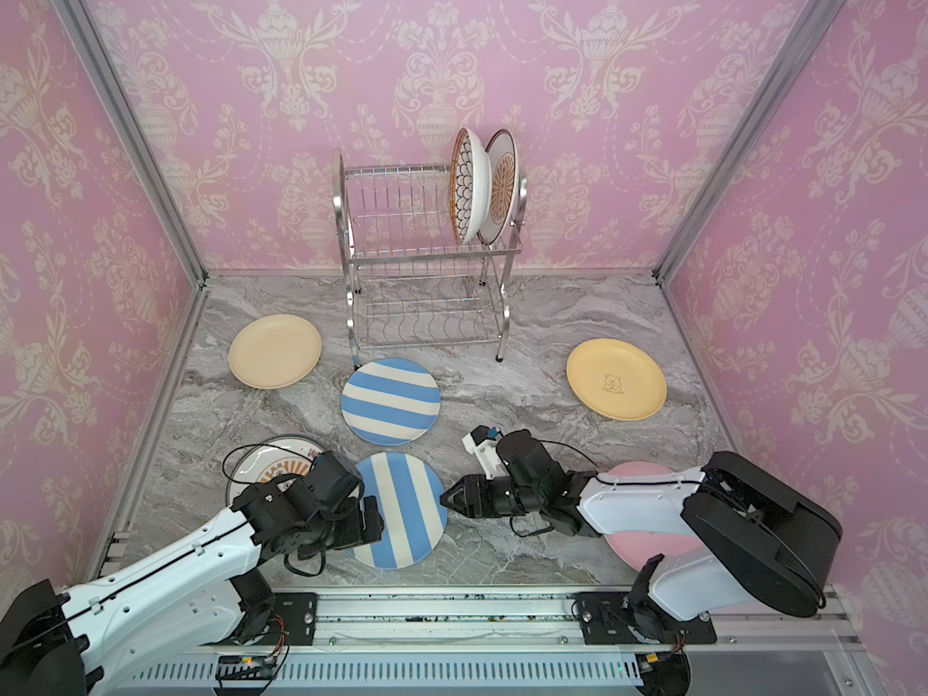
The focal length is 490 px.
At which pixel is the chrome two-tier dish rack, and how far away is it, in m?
(410, 280), 1.219 m
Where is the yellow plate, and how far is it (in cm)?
(613, 378), 103.2 cm
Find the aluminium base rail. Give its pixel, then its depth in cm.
(455, 643), 73.8 cm
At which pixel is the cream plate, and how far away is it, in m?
(267, 353), 1.071 m
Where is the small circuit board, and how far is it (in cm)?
(231, 668), 74.7 cm
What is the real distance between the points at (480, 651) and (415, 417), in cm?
39.9
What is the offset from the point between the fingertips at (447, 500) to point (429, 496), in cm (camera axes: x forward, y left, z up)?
1.3, 3.3, 0.2
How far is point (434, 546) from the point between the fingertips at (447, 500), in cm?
7.9
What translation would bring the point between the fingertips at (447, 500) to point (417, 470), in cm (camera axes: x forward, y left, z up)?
5.3, 5.2, 3.7
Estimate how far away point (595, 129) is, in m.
0.963
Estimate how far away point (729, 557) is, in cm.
46.2
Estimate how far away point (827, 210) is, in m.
0.789
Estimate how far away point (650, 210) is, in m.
1.125
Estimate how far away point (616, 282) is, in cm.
122.4
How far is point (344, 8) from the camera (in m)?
0.809
